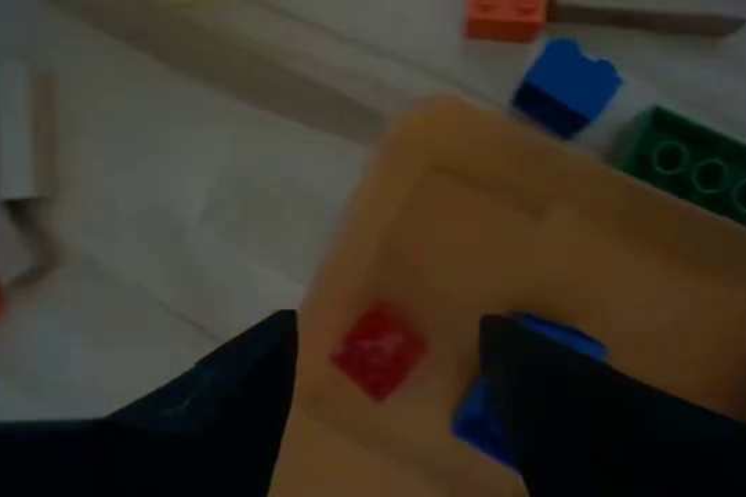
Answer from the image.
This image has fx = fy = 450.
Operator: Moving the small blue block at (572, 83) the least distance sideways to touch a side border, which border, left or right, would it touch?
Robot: Right
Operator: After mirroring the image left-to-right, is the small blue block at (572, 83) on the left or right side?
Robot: Left
